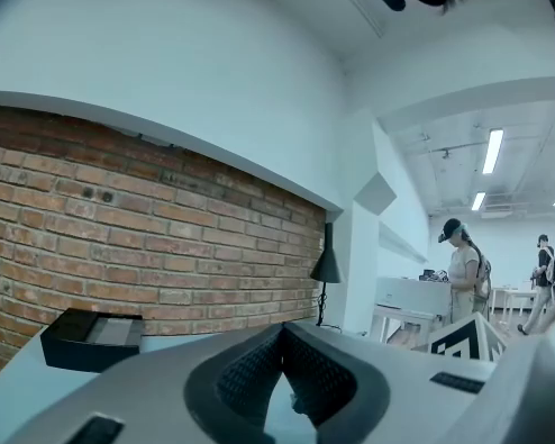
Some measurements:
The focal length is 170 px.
range to pixel <234, 282>	0.630 metres
pixel <287, 179> depth	0.689 metres
depth gap pixel <440, 206> vs pixel <345, 332>	3.059 metres
estimated depth of pixel <305, 226>	0.915 metres
pixel <421, 130> camera depth	1.846 metres
3D distance between pixel <234, 282> and pixel <421, 130>	3.001 metres
